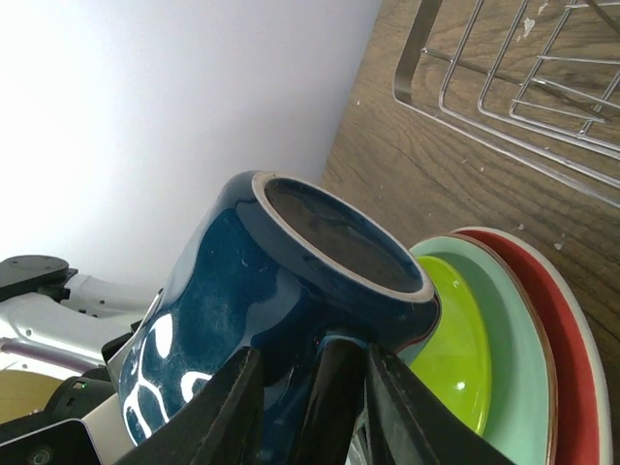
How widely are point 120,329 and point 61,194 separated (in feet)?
1.50

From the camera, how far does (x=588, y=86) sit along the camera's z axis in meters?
0.24

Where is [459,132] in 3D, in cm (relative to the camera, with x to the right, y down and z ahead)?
(14.1, -9.3, 35.0)

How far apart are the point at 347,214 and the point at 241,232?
6.2cm

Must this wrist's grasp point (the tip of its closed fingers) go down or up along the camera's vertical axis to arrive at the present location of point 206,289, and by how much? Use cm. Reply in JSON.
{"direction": "up", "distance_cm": 1.9}

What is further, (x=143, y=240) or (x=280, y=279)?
(x=143, y=240)

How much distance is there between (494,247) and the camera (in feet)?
0.77

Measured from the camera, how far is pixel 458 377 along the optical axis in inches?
9.51

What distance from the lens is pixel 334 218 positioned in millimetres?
148

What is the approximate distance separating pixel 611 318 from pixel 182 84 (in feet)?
2.14

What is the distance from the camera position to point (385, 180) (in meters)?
0.48

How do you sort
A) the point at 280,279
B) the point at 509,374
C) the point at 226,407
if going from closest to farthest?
1. the point at 226,407
2. the point at 280,279
3. the point at 509,374

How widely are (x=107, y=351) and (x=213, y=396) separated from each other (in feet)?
0.63

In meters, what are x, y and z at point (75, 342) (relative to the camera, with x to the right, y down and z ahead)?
(-0.211, 0.100, 0.339)

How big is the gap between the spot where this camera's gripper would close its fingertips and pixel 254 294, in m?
0.02

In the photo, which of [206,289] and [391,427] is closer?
[391,427]

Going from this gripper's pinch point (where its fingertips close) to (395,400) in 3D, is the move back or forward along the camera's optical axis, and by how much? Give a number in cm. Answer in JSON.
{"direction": "back", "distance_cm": 3.0}

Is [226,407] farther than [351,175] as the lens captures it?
No

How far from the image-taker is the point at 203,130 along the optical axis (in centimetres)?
68.8

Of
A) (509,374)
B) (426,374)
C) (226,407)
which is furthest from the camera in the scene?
(426,374)

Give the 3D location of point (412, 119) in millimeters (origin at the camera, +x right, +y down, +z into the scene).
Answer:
(122, -132, 441)

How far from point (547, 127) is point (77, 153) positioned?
0.71 metres

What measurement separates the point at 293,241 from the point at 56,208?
30.37 inches

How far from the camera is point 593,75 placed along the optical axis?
0.24 metres

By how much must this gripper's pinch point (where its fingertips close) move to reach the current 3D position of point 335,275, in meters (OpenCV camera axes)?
(0.005, -0.024, 0.001)

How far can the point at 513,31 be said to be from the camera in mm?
311

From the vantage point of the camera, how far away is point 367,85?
22.77 inches
